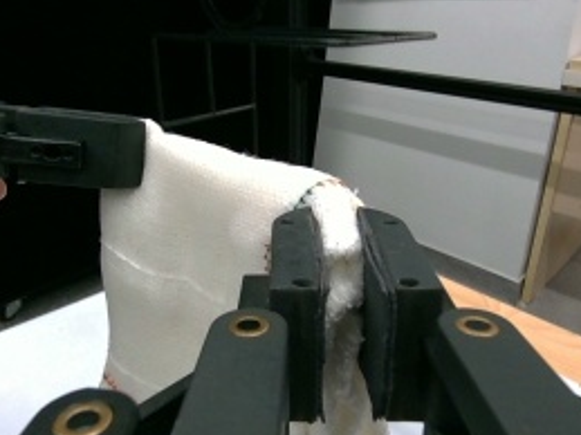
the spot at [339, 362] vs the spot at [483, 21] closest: The spot at [339, 362].
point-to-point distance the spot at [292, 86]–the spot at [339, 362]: 4.8 ft.
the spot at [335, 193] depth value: 0.4 ft.
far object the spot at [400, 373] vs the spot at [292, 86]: The spot at [292, 86].
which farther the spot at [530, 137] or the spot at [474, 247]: The spot at [474, 247].
